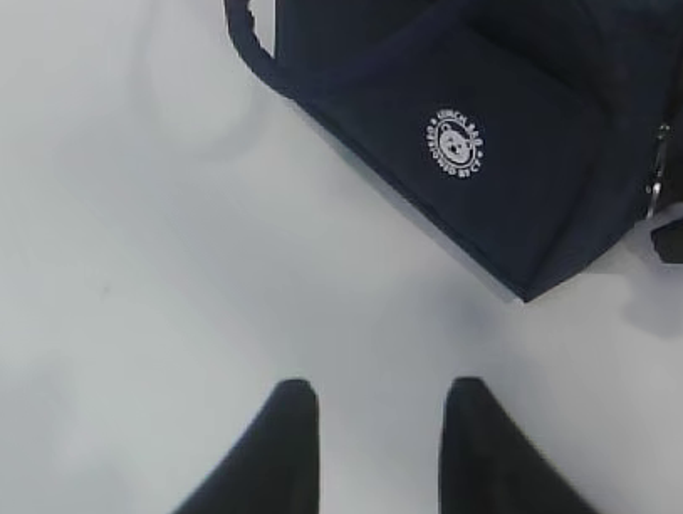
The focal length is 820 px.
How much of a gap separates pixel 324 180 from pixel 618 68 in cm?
20.1

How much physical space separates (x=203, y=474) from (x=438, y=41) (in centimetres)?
21.4

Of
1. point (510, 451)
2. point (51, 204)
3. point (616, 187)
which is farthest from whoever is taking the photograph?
point (51, 204)

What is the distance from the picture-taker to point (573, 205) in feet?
1.183

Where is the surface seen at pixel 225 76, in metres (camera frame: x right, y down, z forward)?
(-0.072, -0.113, 0.514)

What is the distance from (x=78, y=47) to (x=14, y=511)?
0.297 meters

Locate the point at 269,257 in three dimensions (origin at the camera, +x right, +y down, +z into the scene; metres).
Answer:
(-0.038, 0.000, 0.434)

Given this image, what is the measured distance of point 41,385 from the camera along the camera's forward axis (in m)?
0.396

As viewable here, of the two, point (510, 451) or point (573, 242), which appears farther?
point (573, 242)

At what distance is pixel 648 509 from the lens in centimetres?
35.5

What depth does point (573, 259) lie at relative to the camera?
405 millimetres

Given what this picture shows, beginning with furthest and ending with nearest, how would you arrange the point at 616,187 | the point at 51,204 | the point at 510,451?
the point at 51,204, the point at 616,187, the point at 510,451

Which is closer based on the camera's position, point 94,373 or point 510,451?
point 510,451

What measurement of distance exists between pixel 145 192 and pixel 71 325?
0.287 ft

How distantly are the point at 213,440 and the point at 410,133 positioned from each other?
17.3 centimetres

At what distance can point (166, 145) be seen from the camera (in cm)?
48.2

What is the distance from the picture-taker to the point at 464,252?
43.4cm

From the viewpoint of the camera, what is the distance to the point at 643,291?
418mm

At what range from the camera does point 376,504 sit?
1.180 feet

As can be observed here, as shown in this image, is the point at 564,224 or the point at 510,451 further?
the point at 564,224

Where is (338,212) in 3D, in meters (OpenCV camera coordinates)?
(-0.002, -0.024, 0.451)

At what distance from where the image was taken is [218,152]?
0.477m

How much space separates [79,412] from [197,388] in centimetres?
5.3
